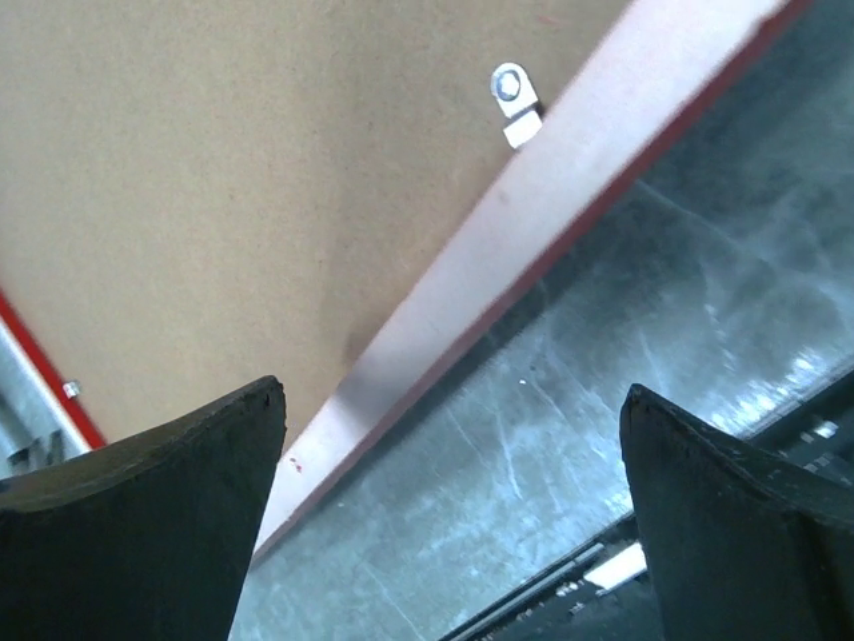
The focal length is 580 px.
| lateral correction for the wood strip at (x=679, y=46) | right |
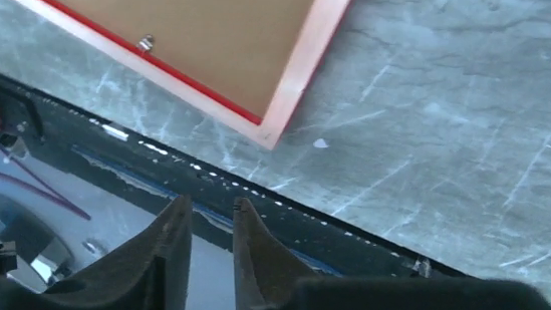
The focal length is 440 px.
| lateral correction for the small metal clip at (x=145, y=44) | left |
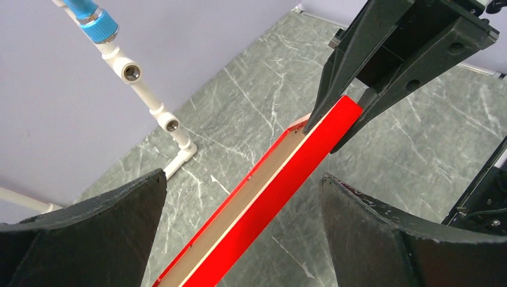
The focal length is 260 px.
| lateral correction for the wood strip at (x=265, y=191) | right |
